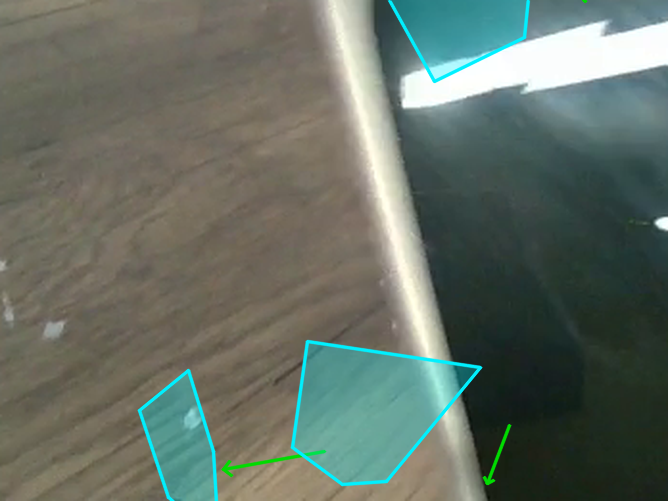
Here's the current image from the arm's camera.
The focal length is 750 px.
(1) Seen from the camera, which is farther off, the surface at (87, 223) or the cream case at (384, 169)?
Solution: The surface at (87, 223)
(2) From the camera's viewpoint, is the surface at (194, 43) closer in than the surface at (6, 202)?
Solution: No
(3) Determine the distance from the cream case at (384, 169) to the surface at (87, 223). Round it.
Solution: 0.28 m
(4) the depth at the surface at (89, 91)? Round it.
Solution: 0.39 m
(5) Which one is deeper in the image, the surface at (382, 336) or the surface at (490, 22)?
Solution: The surface at (382, 336)
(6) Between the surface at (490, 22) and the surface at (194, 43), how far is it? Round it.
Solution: 0.37 m
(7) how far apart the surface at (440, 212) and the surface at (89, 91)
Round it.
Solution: 0.33 m
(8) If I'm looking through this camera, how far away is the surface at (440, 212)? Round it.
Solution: 0.10 m
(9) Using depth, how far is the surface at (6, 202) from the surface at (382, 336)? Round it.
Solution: 0.18 m
